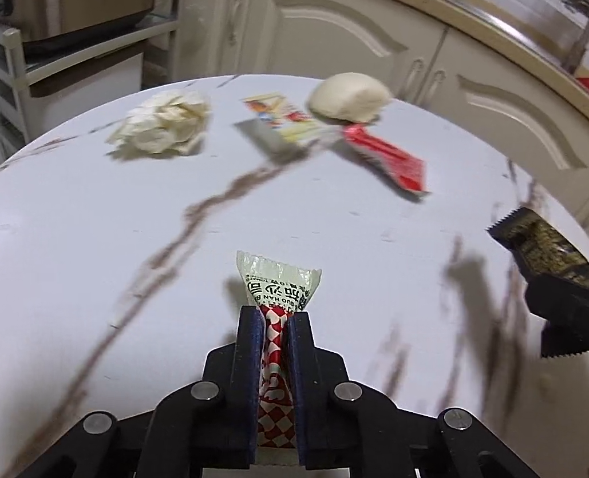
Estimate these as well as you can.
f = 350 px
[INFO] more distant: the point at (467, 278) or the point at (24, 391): The point at (467, 278)
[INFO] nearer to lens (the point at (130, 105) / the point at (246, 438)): The point at (246, 438)
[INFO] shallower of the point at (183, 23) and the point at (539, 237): The point at (539, 237)
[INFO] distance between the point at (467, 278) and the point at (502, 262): 0.04 m
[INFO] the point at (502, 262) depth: 0.23 m
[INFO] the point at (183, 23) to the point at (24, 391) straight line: 0.94 m
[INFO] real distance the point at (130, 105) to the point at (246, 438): 0.26 m
